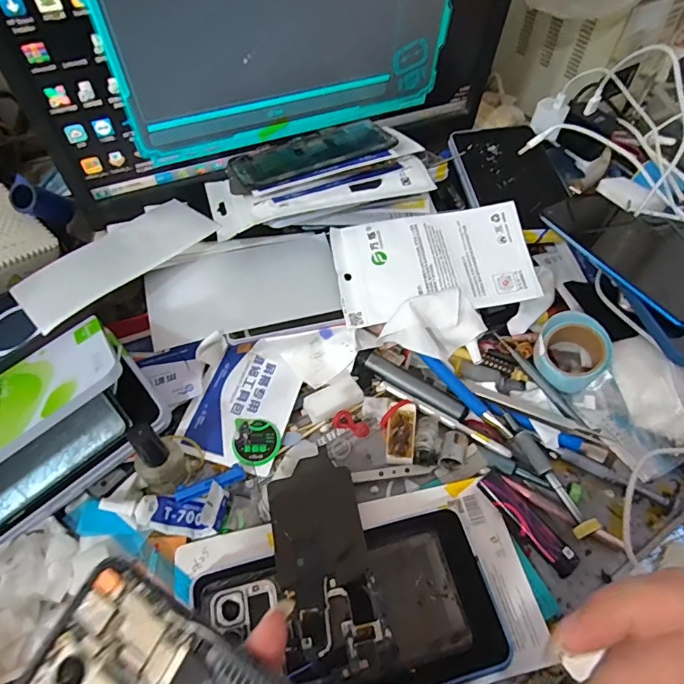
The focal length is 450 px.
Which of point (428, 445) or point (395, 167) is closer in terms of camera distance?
point (428, 445)

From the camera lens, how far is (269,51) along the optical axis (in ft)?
1.32

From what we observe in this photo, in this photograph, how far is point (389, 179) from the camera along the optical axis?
424mm

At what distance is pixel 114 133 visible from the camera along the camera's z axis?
391mm

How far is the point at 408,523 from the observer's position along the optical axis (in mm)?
319

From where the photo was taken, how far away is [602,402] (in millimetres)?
384

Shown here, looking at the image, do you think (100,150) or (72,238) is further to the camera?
(72,238)

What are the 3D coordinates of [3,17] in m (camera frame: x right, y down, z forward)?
(-0.227, -0.217, 0.305)

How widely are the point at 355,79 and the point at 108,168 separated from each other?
0.25 meters

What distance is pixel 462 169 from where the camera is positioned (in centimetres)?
50.5

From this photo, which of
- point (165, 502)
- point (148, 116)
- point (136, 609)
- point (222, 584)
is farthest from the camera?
point (148, 116)

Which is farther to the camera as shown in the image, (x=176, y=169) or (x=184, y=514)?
(x=176, y=169)

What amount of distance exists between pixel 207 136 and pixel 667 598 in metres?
0.46

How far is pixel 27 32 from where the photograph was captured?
31.6cm

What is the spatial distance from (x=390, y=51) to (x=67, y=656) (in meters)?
0.51

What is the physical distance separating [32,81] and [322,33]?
240 millimetres

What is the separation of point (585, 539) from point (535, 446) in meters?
0.07

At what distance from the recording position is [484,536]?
0.33m

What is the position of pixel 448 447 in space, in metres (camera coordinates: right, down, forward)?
(0.081, 0.080, 0.344)

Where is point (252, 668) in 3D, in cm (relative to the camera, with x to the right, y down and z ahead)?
(-3.3, 12.1, 16.9)

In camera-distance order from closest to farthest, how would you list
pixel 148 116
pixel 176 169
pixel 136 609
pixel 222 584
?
pixel 136 609, pixel 222 584, pixel 148 116, pixel 176 169

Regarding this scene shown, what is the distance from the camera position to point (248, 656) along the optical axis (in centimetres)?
17.2

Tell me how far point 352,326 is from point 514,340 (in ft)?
0.49
